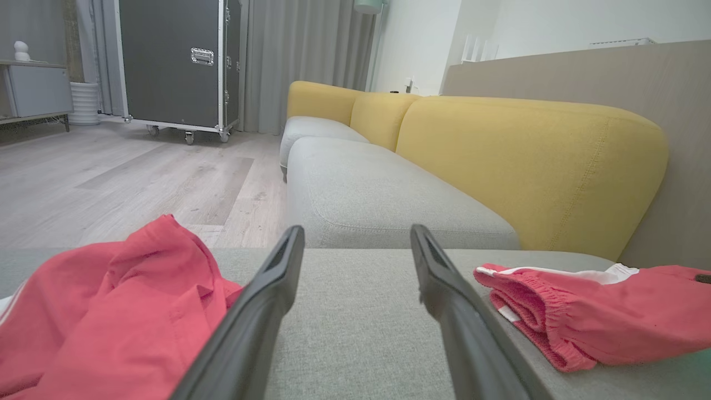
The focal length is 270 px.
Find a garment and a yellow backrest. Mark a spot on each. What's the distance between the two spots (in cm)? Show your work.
Garment: pixel (114, 314), depth ≈ 15.9 cm
Yellow backrest: pixel (559, 163), depth ≈ 67.1 cm
Difference across the image ≈ 68.2 cm
Depth difference = 67.1 - 15.9 = 51.2 cm
Distance = √(difference across the image² + depth difference²) = √(68.2² + 51.2²) = 85.3 cm
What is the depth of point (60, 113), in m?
1.852
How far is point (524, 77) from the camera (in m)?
1.161
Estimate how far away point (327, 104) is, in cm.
255.9
